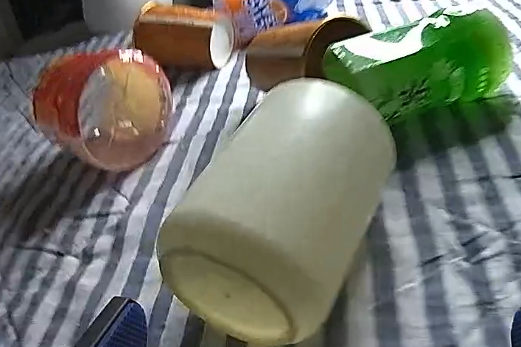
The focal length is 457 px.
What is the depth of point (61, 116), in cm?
28.0
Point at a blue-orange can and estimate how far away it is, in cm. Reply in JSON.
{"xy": [273, 3], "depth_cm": 46.6}
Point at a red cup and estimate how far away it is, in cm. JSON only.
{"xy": [103, 108], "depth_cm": 28.2}
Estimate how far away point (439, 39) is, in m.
0.279
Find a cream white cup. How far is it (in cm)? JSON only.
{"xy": [277, 211], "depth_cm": 15.0}
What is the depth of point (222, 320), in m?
0.166
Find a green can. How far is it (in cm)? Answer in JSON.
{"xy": [420, 63], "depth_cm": 27.3}
